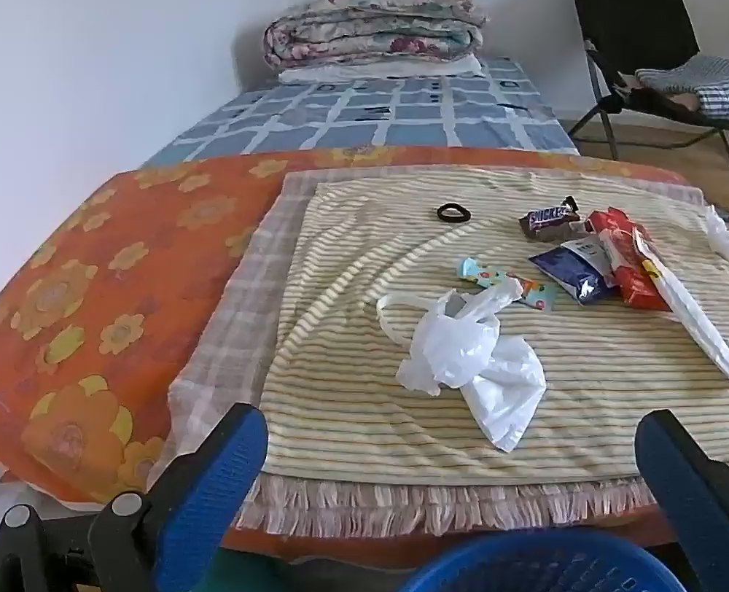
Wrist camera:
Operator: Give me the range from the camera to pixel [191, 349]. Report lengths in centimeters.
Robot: 41.5 cm
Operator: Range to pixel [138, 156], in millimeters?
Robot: 950 mm
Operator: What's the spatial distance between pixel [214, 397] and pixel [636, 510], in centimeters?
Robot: 33.2 cm
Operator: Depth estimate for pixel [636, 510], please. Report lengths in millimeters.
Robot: 241 mm
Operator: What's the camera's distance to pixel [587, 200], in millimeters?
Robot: 541 mm
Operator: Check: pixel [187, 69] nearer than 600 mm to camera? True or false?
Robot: false
